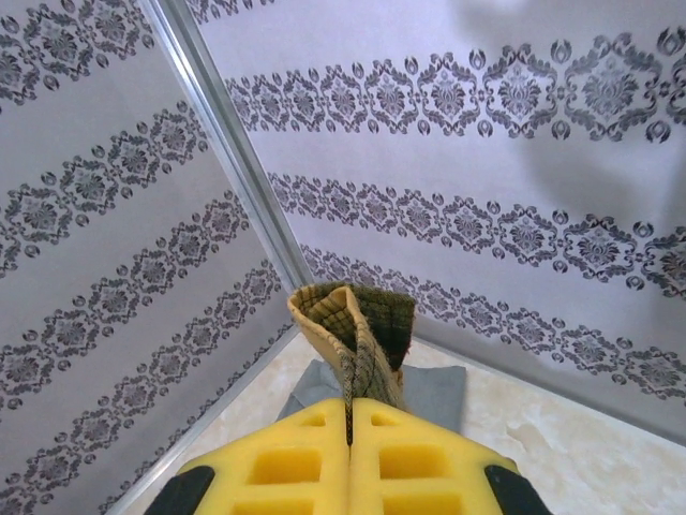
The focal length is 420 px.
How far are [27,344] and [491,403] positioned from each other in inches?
21.17

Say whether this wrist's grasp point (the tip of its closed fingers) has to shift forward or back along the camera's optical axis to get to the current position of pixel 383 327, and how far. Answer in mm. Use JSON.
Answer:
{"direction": "forward", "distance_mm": 51}

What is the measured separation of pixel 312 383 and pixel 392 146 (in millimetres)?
307

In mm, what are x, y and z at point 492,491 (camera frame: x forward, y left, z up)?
(57, -20, -31)

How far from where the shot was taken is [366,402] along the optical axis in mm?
87

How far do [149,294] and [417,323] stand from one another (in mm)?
373

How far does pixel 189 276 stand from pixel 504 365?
0.444 m

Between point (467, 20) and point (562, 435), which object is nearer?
point (467, 20)

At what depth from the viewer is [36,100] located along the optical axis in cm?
43.0

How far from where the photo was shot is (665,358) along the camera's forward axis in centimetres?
37.5

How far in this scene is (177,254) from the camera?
58.1 centimetres

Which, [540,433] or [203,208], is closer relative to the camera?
[540,433]

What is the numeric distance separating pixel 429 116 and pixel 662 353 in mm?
297

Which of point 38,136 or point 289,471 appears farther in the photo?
point 38,136

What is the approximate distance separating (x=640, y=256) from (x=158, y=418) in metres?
0.629

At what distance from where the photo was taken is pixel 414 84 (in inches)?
14.40

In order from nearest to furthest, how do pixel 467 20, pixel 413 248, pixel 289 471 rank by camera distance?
pixel 289 471
pixel 467 20
pixel 413 248

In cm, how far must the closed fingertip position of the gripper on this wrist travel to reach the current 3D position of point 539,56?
29.7

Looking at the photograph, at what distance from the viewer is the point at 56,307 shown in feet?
1.597

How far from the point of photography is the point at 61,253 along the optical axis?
1.571 ft

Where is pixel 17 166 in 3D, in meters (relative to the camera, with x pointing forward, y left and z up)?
(0.431, 0.337, 0.098)

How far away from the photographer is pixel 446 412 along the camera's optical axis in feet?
1.553

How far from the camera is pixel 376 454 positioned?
6.8cm

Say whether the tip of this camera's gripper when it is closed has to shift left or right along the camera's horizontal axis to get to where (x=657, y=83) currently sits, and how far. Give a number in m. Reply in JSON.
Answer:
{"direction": "right", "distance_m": 0.192}

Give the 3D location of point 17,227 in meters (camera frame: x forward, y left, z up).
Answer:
(0.443, 0.346, 0.036)

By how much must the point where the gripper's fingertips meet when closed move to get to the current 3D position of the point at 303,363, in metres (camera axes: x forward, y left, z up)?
(0.536, 0.059, -0.115)

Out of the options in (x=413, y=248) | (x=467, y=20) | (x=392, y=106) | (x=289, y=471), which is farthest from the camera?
(x=413, y=248)
